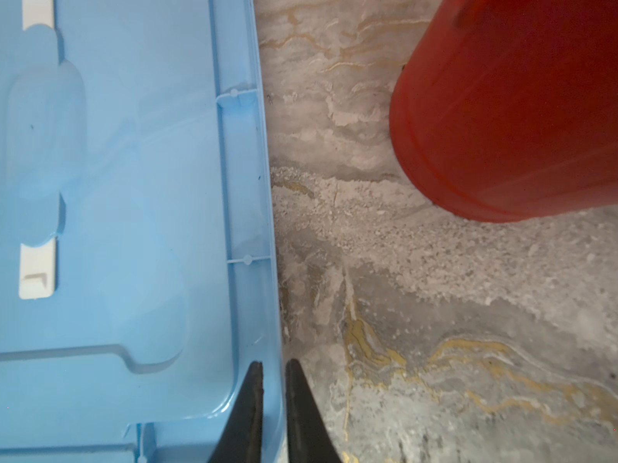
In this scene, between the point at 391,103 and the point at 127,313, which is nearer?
the point at 127,313

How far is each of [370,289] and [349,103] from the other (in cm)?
8.6

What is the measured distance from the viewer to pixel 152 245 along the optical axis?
112 mm

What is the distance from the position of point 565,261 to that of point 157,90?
0.663 ft

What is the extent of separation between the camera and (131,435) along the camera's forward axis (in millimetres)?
105

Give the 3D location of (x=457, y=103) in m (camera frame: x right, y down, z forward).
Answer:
(0.044, -0.037, 0.085)

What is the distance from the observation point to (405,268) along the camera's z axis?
127 millimetres

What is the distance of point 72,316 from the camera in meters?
0.108

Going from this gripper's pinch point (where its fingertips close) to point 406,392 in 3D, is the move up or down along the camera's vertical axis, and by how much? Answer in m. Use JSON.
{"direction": "down", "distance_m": 0.018}

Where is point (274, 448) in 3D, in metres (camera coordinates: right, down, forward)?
(-0.016, 0.087, 0.111)

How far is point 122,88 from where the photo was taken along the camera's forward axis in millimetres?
118

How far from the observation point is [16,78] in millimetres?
114

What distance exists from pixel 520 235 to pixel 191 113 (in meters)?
0.162

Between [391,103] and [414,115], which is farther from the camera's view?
[391,103]

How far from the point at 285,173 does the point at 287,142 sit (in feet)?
0.049

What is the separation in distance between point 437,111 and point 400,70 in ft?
0.179

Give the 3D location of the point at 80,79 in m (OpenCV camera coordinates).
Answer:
(-0.118, -0.074, 0.117)

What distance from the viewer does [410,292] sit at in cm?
12.7

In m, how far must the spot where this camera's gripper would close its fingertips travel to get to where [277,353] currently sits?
0.019

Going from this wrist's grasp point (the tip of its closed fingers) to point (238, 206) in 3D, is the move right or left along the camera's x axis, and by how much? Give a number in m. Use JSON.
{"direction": "left", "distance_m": 0.020}

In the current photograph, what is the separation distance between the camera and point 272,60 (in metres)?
0.133

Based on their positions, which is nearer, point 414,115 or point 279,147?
point 414,115

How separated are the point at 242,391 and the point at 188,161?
0.095 m

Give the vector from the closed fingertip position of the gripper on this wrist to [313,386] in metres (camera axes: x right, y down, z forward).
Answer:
(0.016, 0.018, 0.028)

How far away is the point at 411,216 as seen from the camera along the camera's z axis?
0.129 metres
